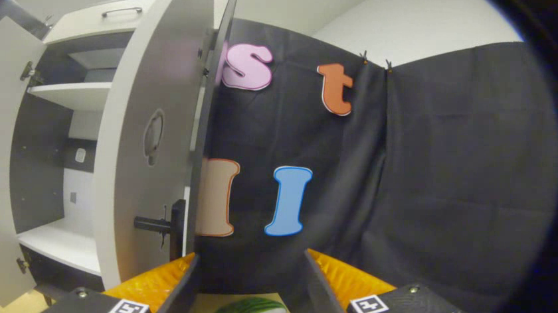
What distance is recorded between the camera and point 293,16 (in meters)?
1.884

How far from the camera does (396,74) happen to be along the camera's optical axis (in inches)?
36.33

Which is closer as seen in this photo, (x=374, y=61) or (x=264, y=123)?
(x=264, y=123)

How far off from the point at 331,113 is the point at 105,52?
0.831 meters

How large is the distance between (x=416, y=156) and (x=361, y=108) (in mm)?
333

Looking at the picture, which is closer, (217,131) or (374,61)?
(217,131)

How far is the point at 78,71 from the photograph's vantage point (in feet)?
1.365

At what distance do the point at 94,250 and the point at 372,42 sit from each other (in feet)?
6.375

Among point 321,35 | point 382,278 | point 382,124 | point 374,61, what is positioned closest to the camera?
point 382,278

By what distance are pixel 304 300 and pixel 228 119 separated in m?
0.972

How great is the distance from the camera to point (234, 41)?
0.729 m

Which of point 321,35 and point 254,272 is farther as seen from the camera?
point 321,35

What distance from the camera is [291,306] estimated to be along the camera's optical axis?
2.538 feet

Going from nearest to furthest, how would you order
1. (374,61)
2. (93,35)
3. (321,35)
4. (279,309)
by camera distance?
1. (93,35)
2. (279,309)
3. (374,61)
4. (321,35)

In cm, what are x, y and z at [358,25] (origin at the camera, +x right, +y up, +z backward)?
(74.3, 127.8, -142.5)

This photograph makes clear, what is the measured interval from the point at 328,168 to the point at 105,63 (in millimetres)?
919

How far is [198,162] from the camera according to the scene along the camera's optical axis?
300mm

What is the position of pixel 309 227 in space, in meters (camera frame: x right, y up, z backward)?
(0.130, -0.313, -0.793)

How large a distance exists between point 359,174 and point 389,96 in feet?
1.625

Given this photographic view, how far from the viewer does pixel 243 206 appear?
0.709 meters

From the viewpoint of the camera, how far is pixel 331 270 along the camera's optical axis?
114 millimetres

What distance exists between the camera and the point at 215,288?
0.682 meters

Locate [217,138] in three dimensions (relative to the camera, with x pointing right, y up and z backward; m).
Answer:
(-0.202, 0.068, -0.680)
